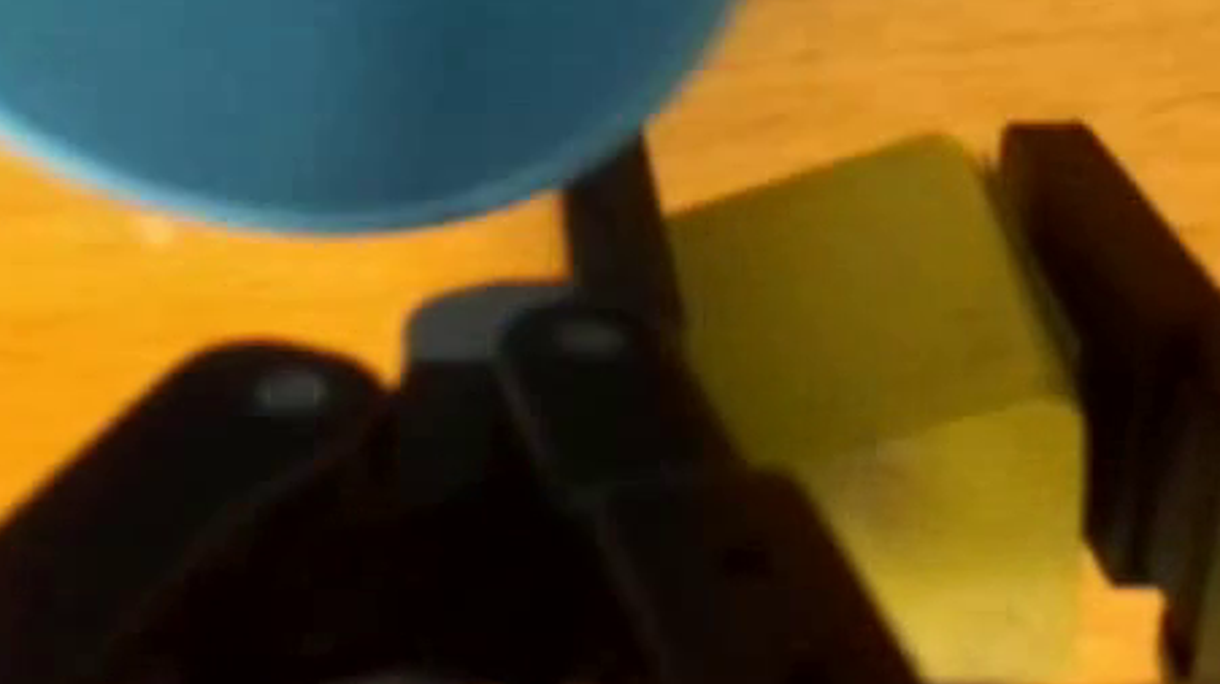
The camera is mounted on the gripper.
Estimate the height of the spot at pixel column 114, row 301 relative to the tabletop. 0.0 cm.
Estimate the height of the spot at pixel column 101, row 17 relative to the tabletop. 7.2 cm.
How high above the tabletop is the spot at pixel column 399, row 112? 7.5 cm.
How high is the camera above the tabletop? 19.9 cm.
